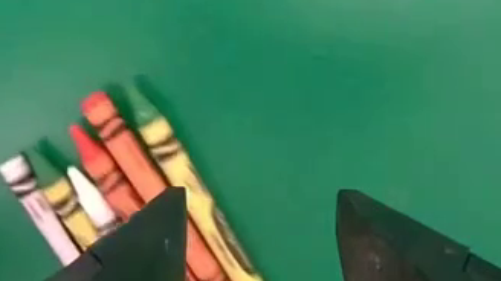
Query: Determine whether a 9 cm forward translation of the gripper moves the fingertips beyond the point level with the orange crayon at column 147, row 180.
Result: yes
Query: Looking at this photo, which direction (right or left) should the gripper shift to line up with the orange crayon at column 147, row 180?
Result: left
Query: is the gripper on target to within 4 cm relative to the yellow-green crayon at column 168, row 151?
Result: yes
